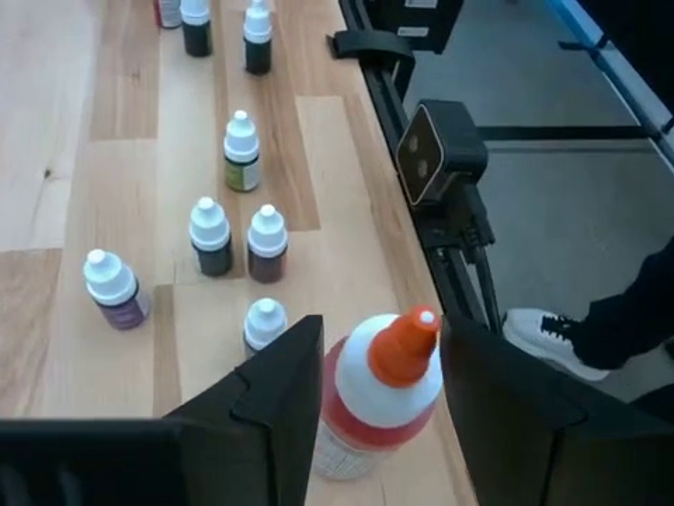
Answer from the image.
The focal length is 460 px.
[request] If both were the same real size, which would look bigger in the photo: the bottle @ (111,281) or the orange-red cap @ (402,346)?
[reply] the orange-red cap
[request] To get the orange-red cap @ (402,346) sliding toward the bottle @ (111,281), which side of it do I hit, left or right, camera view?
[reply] right
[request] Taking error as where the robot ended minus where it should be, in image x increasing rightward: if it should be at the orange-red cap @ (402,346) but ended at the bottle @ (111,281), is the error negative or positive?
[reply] negative
